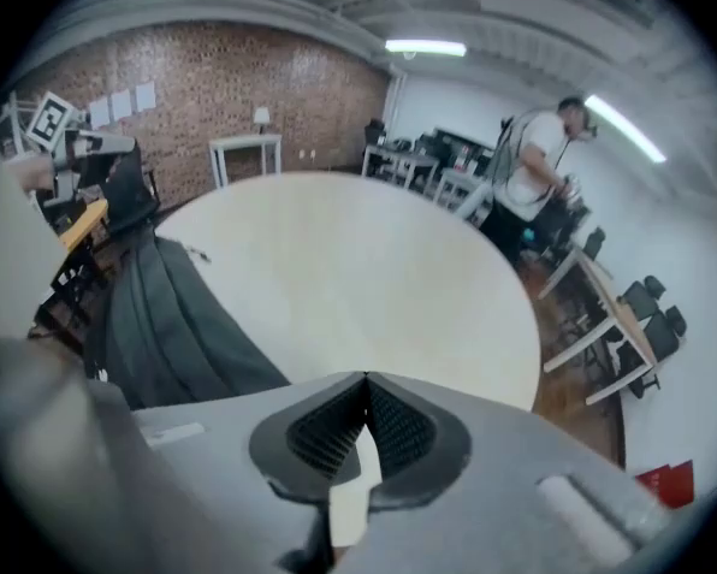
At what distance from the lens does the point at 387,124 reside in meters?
3.471

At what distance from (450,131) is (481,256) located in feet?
14.481

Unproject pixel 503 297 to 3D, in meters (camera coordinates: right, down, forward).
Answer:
(0.349, 0.028, 0.362)

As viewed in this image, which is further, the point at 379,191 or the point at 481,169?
the point at 481,169

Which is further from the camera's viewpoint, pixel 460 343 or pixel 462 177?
pixel 462 177

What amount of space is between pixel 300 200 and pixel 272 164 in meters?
3.033

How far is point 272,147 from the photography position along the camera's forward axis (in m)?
2.339

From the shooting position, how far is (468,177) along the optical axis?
162.5 centimetres

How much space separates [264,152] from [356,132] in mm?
2198

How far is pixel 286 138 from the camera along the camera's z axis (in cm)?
243.2

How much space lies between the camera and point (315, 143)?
2862mm

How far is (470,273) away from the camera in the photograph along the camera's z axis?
0.401 metres

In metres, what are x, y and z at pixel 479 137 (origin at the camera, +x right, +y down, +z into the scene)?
(2.495, -3.126, 2.636)

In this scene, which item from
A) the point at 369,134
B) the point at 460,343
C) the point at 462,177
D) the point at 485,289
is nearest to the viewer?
the point at 460,343

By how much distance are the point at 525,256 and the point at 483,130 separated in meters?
2.770

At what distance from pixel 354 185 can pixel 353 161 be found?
13.448 feet

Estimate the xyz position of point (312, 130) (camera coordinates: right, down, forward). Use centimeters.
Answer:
(-87.7, -283.4, 261.7)

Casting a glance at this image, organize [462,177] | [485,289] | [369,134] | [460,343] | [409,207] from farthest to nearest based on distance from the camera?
[369,134] → [462,177] → [409,207] → [485,289] → [460,343]

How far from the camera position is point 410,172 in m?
2.109

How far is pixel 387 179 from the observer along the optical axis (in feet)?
12.061

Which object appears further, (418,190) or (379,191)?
(418,190)

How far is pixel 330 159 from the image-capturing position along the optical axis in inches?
130.96

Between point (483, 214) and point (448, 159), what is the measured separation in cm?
152.3
